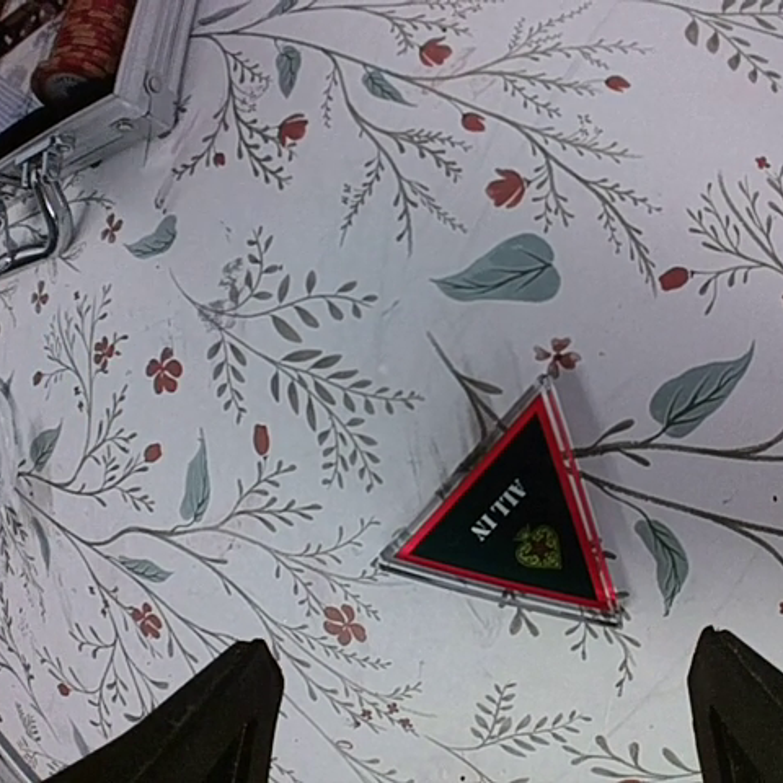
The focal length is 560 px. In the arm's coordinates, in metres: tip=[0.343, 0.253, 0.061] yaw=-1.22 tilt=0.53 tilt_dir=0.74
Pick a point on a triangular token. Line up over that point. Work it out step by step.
Triangular token: pixel (509, 526)
Where the gripper would land: (520, 591)
Error right in the image ≈ -0.003 m
Error up in the image ≈ 0.018 m
Image right, in the arm's axes = (cos(yaw), sin(yaw)) = (cos(-1.22), sin(-1.22)) = (0.344, -0.939)
Image up, in the arm's axes = (-sin(yaw), cos(yaw)) = (0.939, 0.344)
Move = error right × image right + error up × image up = -0.003 × (0.344, -0.939) + 0.018 × (0.939, 0.344) = (0.016, 0.009) m
Goal = tip + move = (0.343, 0.253) + (0.016, 0.009) = (0.359, 0.262) m
Distance to move = √(0.016² + 0.009²) = 0.018 m
Lined up before the move (within 0.02 m)? 0.018 < 0.02, so yes
